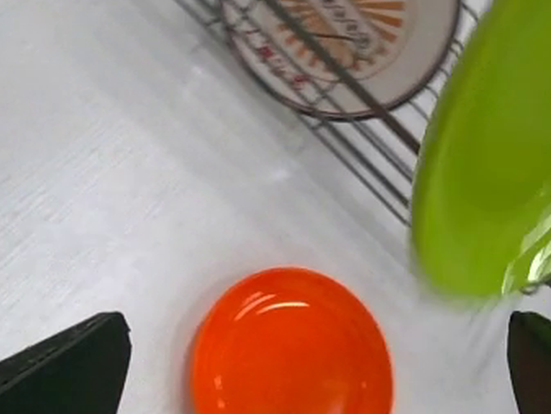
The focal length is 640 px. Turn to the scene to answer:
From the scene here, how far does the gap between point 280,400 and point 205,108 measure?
21.8 centimetres

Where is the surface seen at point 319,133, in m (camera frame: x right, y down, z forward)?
(0.037, -0.059, 0.523)

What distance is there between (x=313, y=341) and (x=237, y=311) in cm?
6.0

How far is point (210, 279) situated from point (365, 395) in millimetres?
138

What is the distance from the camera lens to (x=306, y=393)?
43.1 cm

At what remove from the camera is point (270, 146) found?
0.50 meters

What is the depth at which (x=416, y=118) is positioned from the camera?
56.9 cm

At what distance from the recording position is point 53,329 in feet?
1.26

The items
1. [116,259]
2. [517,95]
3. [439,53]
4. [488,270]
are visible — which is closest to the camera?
[517,95]

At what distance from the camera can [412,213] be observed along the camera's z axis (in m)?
0.17

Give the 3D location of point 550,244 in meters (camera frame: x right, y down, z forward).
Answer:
(0.097, 0.013, 0.218)

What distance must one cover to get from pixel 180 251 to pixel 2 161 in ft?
0.40

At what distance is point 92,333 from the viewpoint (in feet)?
0.44

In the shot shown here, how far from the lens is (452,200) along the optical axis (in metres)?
0.18

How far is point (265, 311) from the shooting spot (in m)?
0.44

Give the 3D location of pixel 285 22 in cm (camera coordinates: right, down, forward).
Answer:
(0.7, -11.3, 40.5)

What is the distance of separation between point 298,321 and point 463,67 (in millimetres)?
317

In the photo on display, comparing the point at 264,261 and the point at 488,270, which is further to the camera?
the point at 264,261

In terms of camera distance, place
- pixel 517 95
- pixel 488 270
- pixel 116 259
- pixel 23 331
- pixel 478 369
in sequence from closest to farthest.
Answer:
pixel 517 95 → pixel 488 270 → pixel 23 331 → pixel 116 259 → pixel 478 369

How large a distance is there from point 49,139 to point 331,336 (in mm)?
229

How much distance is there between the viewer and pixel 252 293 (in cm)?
43.6

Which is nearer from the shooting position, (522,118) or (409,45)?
(522,118)

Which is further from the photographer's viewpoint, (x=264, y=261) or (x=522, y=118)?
(x=264, y=261)
